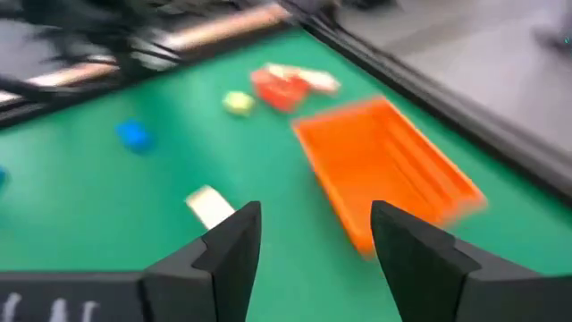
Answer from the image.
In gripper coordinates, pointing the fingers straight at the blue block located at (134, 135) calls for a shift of 221 mm to the left and 48 mm down.
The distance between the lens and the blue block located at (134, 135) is 398 mm.
